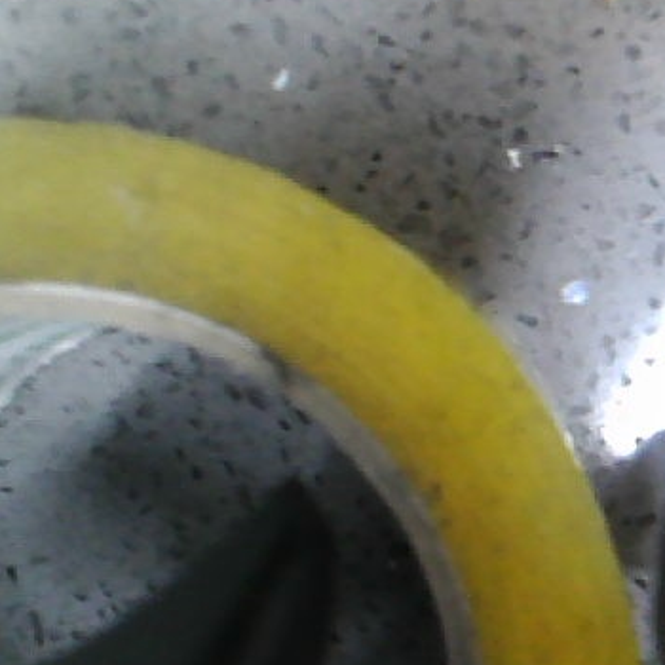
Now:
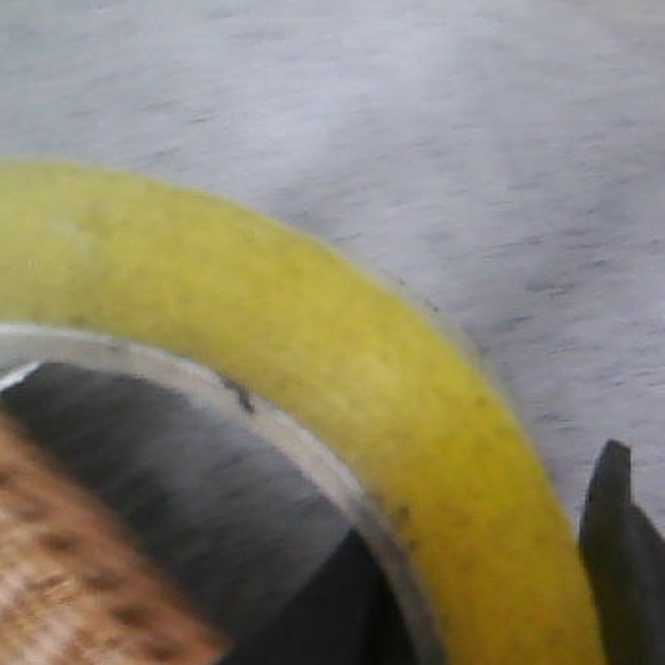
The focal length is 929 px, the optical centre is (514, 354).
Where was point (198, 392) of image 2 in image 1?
moved
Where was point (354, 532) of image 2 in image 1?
on the gripper
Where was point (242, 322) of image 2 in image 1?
moved
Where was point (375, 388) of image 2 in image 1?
moved
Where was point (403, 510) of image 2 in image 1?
moved
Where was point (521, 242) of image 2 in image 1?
out of view
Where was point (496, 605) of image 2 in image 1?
moved
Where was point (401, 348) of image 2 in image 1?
moved
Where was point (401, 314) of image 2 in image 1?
moved
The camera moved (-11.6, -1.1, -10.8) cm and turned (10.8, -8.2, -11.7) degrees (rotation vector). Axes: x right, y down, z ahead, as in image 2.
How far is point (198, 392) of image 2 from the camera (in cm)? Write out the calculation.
In image 1: it moved, so can't triangulate
Depth ≈ 8.7 cm
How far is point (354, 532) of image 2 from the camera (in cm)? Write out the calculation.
In image 1: it moves with the camera, so can't triangulate
Depth ≈ 10.4 cm
